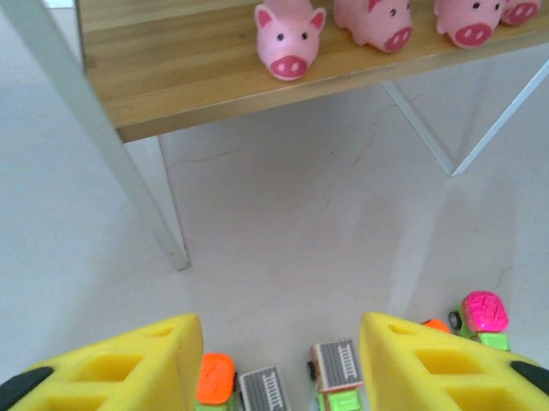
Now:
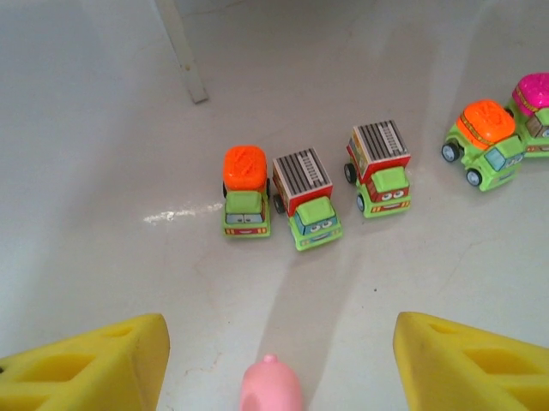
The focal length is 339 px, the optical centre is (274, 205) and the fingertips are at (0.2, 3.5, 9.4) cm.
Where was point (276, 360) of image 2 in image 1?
out of view
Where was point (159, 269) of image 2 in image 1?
out of view
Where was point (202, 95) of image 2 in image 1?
[184, 263]
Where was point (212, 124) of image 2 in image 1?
[191, 295]
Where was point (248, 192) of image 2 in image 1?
[215, 407]
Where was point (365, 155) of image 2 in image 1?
[323, 378]
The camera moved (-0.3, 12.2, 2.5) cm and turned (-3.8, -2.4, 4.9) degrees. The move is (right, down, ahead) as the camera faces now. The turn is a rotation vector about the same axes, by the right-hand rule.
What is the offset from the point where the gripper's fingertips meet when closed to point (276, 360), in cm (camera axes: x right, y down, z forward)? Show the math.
Match in image 1: out of view, so can't triangulate
Depth ≈ 15.9 cm
Right of the camera = (x - centre x) × depth / focal length = (276 - 274) × 15.9 / 339 = 0.1 cm
Down from the camera = (y - centre y) × depth / focal length = (360 - 205) × 15.9 / 339 = 7.3 cm
From the fingertips = (right, down, depth) - fingertips = (0.1, 7.3, 15.9) - (0.2, 3.5, 9.4) = (-0.1, 3.8, 6.5) cm
Between the fingers? no
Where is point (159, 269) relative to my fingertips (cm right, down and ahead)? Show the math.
Match in image 1: out of view, so can't triangulate
Depth ≈ 20.6 cm
Right of the camera = (x - centre x) × depth / focal length = (159 - 274) × 20.6 / 339 = -7.0 cm
Down from the camera = (y - centre y) × depth / focal length = (269 - 205) × 20.6 / 339 = 3.9 cm
From the fingertips = (right, down, depth) - fingertips = (-7.0, 3.9, 20.6) - (0.2, 3.5, 9.4) = (-7.2, 0.4, 11.2) cm
Between the fingers? no
